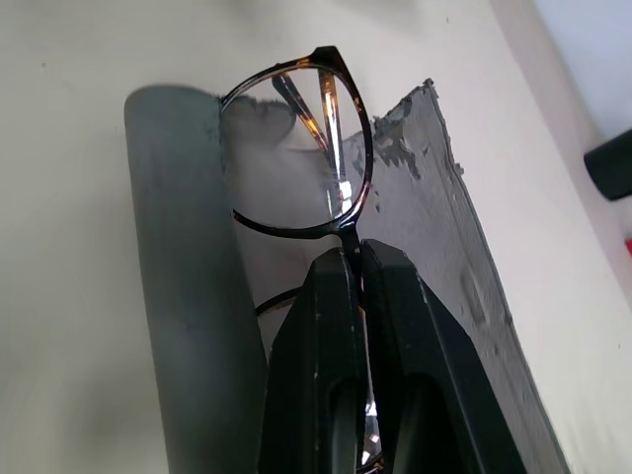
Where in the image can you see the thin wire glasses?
(297, 159)

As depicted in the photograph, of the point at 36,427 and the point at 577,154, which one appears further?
the point at 577,154

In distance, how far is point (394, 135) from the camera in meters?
0.143

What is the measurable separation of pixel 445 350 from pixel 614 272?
395 millimetres

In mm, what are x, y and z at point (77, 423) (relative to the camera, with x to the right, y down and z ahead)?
(-56, 44, 92)

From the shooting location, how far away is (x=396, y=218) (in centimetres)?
14.2

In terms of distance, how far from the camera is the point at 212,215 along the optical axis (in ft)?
0.339

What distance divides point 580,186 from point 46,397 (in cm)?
46.2

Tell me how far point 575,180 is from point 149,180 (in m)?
0.427

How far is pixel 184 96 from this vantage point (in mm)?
118

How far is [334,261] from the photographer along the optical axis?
0.276 feet

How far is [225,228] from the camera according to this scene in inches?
4.08

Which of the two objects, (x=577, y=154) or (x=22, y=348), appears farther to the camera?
(x=577, y=154)

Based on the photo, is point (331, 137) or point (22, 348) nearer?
point (22, 348)

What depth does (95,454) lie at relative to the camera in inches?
3.59

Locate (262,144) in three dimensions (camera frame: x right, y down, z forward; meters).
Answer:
(-0.017, -0.031, 0.129)

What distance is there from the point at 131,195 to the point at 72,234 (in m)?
0.018

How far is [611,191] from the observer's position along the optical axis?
41.6 centimetres
